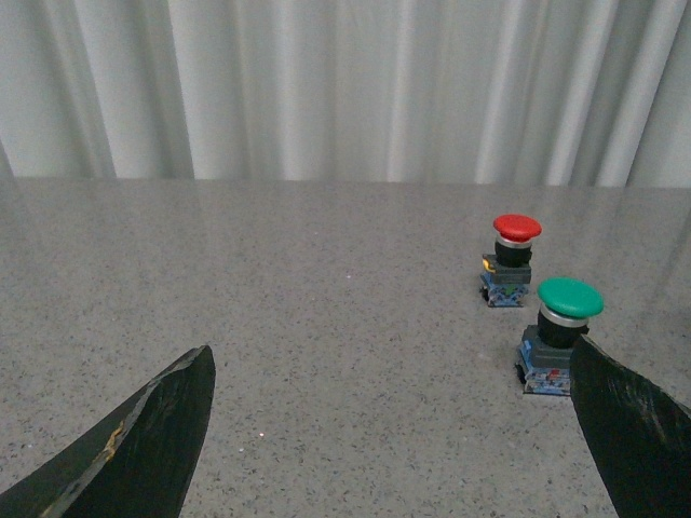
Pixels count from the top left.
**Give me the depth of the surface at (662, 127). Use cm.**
63.9

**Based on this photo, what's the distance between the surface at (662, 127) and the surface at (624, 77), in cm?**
10.1

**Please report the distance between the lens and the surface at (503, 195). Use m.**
0.639

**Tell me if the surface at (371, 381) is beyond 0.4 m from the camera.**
Nope.

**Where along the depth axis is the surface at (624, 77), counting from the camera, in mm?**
614

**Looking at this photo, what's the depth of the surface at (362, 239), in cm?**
50.4

